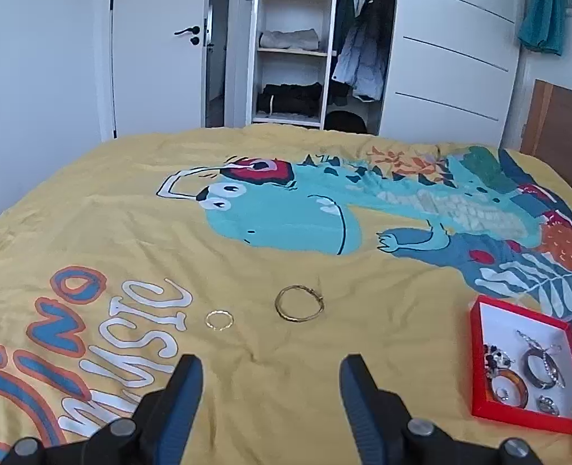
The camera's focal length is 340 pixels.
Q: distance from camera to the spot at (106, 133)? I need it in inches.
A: About 86.1 in from the camera.
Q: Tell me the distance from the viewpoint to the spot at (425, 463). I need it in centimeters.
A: That's 6.0 cm.
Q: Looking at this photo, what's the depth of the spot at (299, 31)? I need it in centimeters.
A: Around 167.4 cm.
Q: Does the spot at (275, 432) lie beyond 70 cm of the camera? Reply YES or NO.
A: NO
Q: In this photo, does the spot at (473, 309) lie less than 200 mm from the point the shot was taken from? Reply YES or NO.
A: NO
